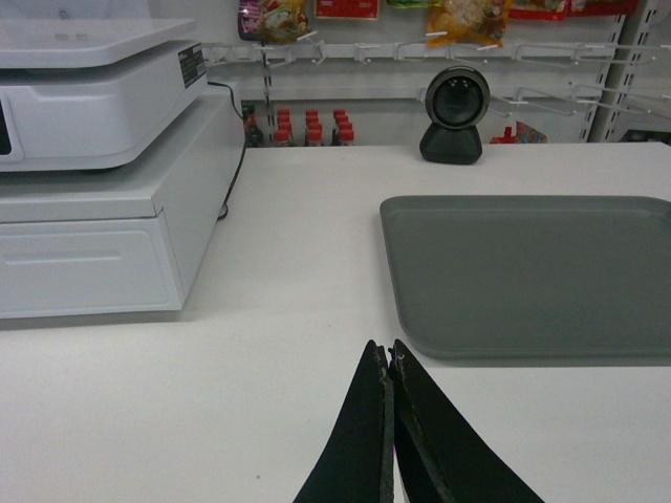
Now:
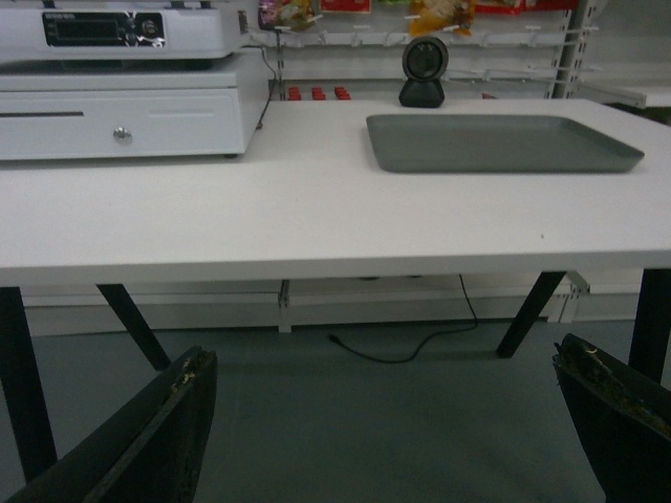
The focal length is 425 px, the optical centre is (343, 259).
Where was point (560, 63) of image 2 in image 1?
[607, 78]
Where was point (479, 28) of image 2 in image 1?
[512, 38]
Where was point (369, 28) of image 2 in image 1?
[376, 38]
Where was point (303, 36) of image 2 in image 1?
[295, 47]
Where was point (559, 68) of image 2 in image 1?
[605, 87]
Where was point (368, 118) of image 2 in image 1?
[383, 204]
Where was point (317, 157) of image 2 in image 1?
[304, 302]
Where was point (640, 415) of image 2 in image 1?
on the gripper
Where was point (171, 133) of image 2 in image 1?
[50, 288]
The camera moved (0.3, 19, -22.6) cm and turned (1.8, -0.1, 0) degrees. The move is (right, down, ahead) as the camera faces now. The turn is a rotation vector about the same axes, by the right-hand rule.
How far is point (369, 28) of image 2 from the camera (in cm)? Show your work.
In image 1: (376, 38)
Lens distortion: small
With the camera's turn undone = (376, 38) rotated by (-1.8, 0.1, 0) degrees = (376, 55)
Disparity in y = 55 − 28 = 27 px
Pixels from centre = 55 − 259 = -204 px
Depth = (focal length × move down − pixels from centre × move ahead) ÷ disparity = (425 × 19 − (-204) × (-22.6)) ÷ 27 = (8075 − 4610.4) ÷ 27 = 3464.6 ÷ 27 = 128.3 cm
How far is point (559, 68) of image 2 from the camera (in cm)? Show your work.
In image 1: (605, 87)
Lens distortion: small
With the camera's turn undone = (605, 87) rotated by (-1.8, 0.1, 0) degrees = (603, 102)
Disparity in x = 603 − 559 = 44 px
Pixels from centre = 603 − 343 = 260 px
Depth = (focal length × move right − pixels from centre × move ahead) ÷ disparity = (425 × 0.3 − 260 × (-22.6)) ÷ 44 = (127.5 − (-5876)) ÷ 44 = 6003.5 ÷ 44 = 136.4 cm
